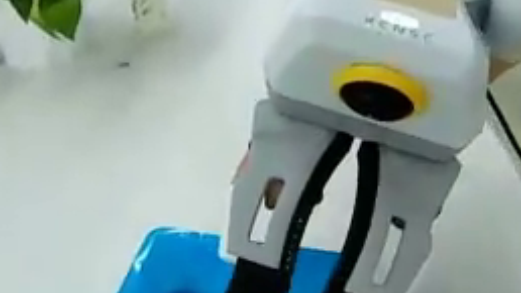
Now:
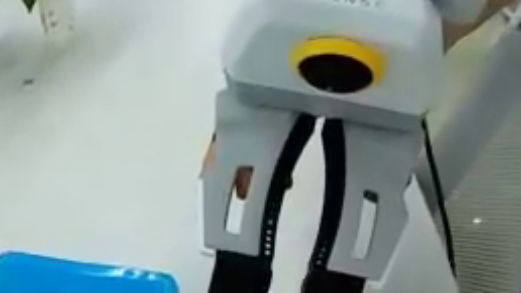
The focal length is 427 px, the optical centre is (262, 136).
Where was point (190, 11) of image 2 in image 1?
[278, 15]
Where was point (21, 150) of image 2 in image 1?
[127, 128]
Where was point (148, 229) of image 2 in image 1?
hidden
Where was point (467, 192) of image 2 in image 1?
out of view
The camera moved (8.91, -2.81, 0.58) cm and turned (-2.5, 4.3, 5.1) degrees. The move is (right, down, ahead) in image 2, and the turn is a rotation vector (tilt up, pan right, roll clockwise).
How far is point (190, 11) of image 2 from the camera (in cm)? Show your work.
Match in image 1: (278, 15)
Lens distortion: too large to triangulate
Estimated depth ≈ 80.9 cm
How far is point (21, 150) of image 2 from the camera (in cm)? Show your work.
Match in image 1: (127, 128)
Lens distortion: too large to triangulate
Estimated depth ≈ 41.2 cm
